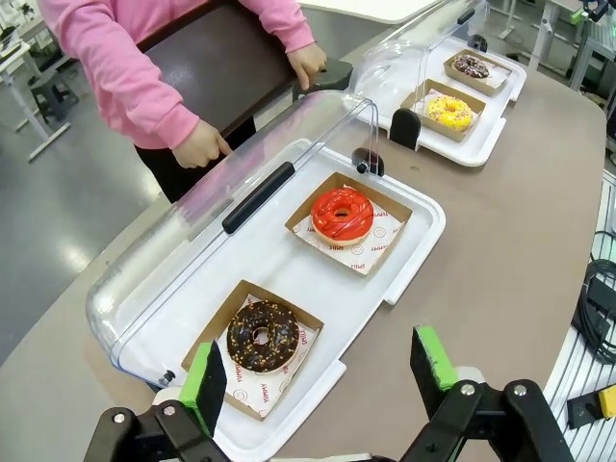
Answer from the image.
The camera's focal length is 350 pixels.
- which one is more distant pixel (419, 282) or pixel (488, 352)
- pixel (419, 282)
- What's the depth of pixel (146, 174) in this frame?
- 198.0 centimeters
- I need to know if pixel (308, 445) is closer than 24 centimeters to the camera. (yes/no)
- no
